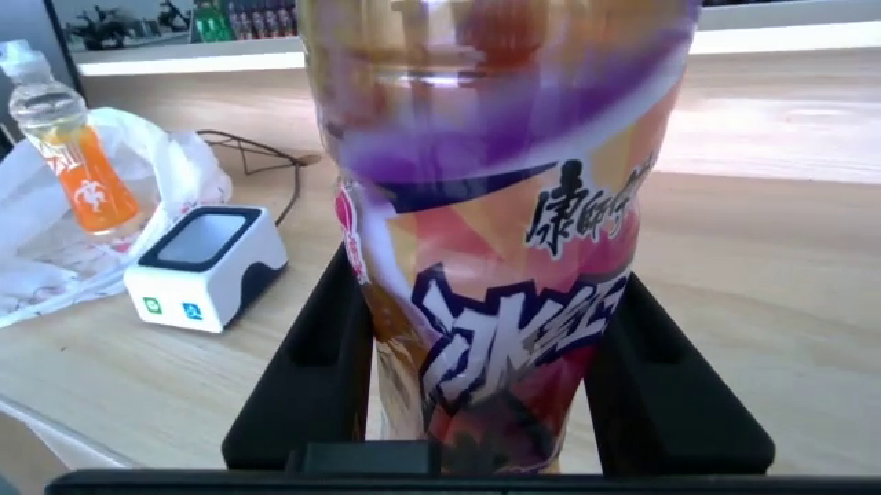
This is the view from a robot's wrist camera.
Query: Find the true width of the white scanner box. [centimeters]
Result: 14.0cm.
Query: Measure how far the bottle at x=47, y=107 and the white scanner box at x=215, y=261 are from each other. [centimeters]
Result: 30.9cm.
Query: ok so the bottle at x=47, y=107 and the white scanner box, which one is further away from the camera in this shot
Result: The bottle.
